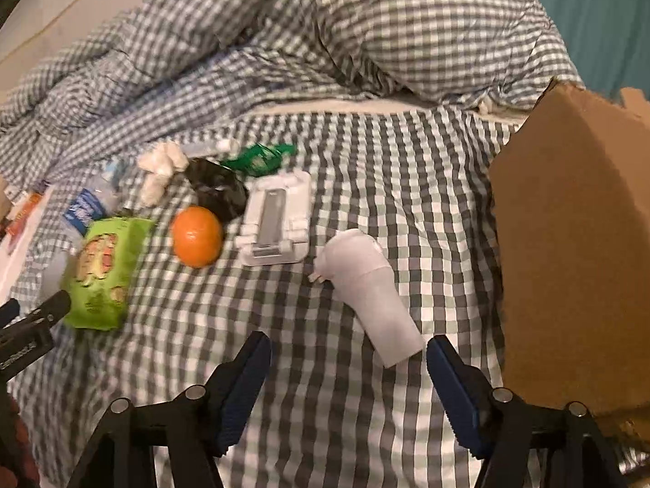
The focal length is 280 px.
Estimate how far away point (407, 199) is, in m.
0.264
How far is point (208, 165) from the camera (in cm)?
24.6
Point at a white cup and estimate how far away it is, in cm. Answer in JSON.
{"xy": [369, 292], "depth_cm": 19.3}
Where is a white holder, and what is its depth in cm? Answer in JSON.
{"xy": [277, 218], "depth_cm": 24.1}
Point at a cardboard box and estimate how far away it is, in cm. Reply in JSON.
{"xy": [586, 250], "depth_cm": 10.2}
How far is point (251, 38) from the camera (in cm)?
30.3
